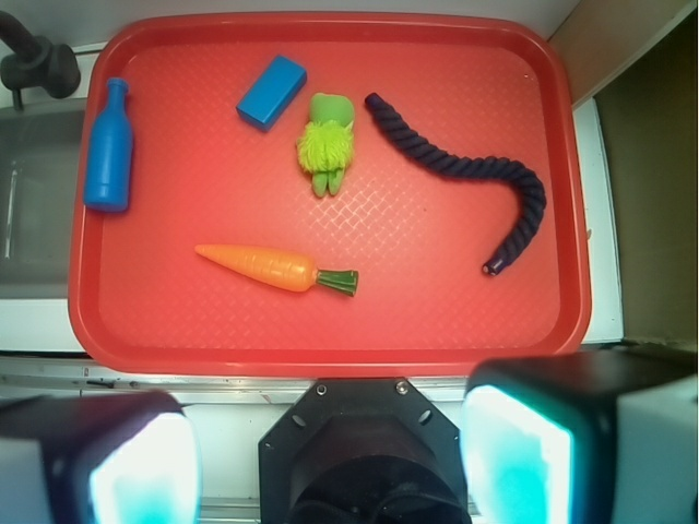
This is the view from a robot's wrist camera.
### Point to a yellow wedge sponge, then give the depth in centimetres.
not found

### Depth to the carrot, please. Use centimetres.
25.8 cm

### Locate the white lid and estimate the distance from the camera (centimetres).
not in this picture

### What's the distance to the spot at (397, 168) from the camera position? Use centimetres.
29.0 cm

### Work out how far the spot at (58, 241) is from the spot at (422, 118). Use centimetres.
31.9 cm

